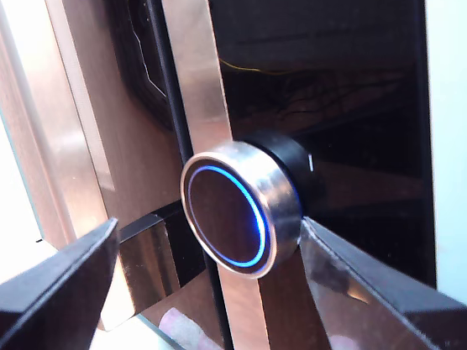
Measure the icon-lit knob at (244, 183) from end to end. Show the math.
Physical size ≈ 5.2 cm
Opposite edges: (228, 268), (253, 137)
Size in the image = sqrt((253 - 228)^2 + (268 - 137)^2) = 133 px
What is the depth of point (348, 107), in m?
0.108
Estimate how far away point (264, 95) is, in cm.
12.6
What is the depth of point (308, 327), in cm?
15.0
